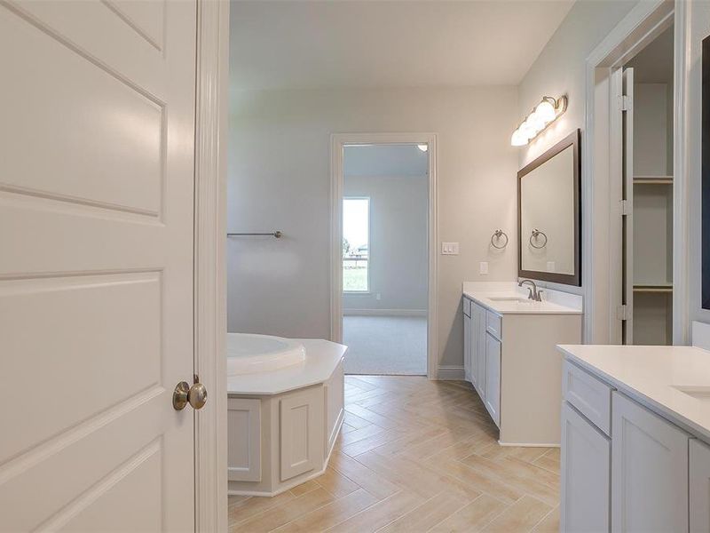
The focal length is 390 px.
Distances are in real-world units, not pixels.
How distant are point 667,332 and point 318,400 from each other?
257 centimetres

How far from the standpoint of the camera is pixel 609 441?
1084 millimetres

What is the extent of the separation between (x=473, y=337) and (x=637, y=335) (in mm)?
1156

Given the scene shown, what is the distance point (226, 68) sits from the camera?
1062 millimetres

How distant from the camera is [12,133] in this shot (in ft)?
1.58

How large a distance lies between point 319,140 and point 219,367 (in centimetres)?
313

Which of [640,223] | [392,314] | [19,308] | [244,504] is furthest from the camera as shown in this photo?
[392,314]

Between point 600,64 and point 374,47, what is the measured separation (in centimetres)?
160

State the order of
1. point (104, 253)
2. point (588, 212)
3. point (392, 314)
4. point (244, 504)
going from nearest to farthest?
point (104, 253) → point (244, 504) → point (588, 212) → point (392, 314)

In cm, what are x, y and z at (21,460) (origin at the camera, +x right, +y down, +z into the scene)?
(-42, 24, 50)

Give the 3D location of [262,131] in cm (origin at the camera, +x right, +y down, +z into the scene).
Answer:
(-91, -133, 384)

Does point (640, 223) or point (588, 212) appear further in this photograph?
point (640, 223)

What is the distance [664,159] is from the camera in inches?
112

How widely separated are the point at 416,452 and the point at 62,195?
2.25 m

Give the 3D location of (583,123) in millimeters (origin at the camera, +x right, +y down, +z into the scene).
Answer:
(1405, -875, 2345)

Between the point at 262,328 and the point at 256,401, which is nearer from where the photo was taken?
the point at 256,401

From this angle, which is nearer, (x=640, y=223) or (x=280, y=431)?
(x=280, y=431)

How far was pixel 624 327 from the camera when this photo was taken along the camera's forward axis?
86.7 inches

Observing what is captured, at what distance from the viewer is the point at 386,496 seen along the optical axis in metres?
1.88

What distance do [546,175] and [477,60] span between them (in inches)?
44.4

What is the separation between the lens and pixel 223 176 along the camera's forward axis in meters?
1.05

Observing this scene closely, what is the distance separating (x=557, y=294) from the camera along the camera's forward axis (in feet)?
8.84

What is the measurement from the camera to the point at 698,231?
1338 mm
